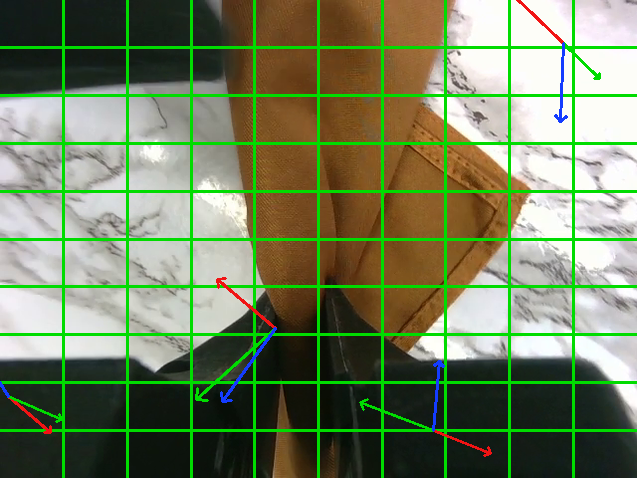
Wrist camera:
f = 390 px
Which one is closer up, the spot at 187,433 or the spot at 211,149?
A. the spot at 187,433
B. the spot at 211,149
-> A
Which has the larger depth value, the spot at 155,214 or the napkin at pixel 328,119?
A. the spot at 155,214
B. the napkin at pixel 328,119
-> A
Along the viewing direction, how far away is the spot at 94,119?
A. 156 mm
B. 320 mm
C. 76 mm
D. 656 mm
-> A
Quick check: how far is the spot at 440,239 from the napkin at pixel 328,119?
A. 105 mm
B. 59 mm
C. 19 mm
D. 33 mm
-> B
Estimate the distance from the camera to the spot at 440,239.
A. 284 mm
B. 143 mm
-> B
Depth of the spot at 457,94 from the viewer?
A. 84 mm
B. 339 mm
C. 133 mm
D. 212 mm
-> C
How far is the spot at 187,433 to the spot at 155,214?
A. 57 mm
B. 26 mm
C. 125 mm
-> C
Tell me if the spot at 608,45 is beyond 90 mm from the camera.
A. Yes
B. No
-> A
